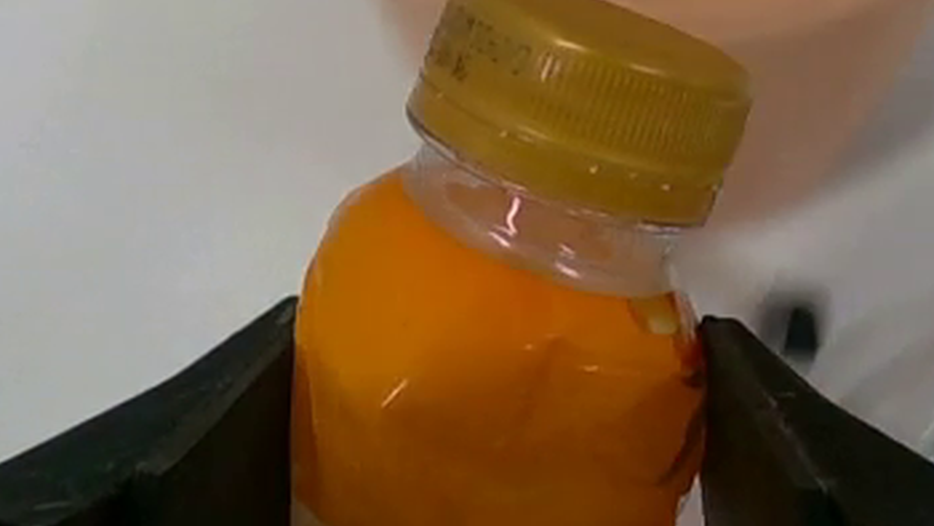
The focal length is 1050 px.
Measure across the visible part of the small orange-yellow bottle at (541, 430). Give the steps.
True size ≈ 4.9 cm
Opposite edges: (293, 397), (700, 452)
Size in the image = sqrt((700 - 293)^2 + (452 - 397)^2) = 411 px
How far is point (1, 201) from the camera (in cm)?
48.5
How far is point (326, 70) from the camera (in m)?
0.493
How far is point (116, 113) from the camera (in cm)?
49.4
